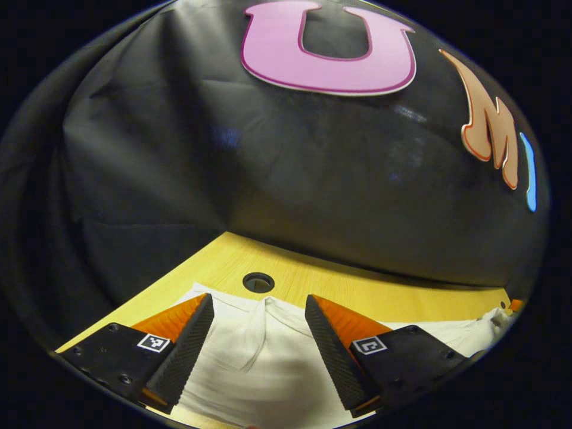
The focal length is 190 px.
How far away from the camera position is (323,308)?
11.2 cm

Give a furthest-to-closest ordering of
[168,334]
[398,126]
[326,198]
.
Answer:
[326,198], [398,126], [168,334]

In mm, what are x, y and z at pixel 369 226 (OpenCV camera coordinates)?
(170, 27, 360)

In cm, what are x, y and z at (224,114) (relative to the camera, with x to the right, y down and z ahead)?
(-10.7, -21.2, 29.4)

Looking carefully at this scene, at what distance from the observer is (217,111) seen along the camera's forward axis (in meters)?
0.291

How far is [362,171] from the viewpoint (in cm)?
30.3

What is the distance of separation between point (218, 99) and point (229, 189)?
0.211 m

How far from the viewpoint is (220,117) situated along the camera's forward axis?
0.298m

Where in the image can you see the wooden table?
(336, 285)

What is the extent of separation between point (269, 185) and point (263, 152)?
0.074 m

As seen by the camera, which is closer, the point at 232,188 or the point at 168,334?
the point at 168,334

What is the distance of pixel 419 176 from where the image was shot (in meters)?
0.277

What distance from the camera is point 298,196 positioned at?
360mm

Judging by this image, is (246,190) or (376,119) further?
(246,190)

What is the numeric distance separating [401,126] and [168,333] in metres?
0.389

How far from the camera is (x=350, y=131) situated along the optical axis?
271 millimetres

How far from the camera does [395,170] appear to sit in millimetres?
286

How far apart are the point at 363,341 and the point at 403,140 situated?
32.3cm
